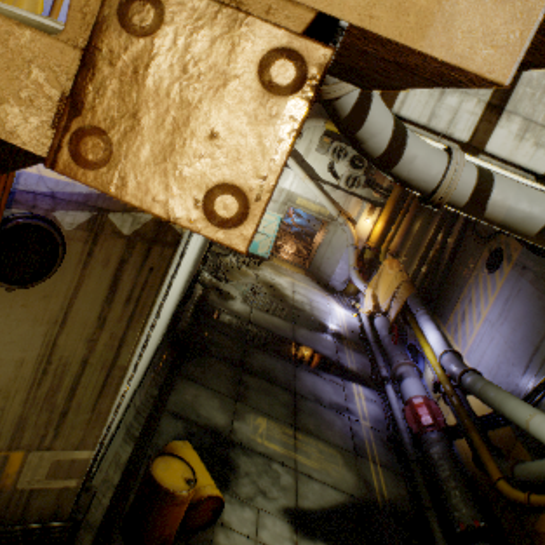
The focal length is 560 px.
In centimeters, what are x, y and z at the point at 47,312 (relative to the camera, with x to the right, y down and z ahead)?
(-245, 40, 602)

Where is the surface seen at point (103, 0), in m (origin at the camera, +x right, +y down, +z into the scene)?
(-0.32, -0.52, 0.97)

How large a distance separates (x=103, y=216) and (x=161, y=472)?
4.67 meters

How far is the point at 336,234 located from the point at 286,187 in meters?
3.05

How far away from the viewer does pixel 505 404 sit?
12.4m

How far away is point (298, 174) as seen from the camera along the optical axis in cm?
2347

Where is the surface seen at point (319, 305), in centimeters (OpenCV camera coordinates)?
(171, 108, 2235)

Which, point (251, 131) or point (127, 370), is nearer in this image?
point (251, 131)

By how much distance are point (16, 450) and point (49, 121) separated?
260 inches

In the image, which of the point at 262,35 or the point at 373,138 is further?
the point at 373,138

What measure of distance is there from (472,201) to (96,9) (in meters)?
5.05

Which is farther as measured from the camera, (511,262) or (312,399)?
(511,262)

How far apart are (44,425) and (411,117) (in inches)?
214

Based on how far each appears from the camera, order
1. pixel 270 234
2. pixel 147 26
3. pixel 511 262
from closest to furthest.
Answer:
pixel 147 26 → pixel 511 262 → pixel 270 234

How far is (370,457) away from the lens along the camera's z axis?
14352 mm

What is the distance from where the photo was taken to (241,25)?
0.98 meters

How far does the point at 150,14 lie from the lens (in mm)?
972

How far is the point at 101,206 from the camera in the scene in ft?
18.7

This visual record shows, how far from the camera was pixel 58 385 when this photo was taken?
21.6 ft

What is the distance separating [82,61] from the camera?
1003 millimetres

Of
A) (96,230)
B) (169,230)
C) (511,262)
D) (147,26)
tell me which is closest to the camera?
(147,26)

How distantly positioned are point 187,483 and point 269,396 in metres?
5.85

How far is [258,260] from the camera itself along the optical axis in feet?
79.4
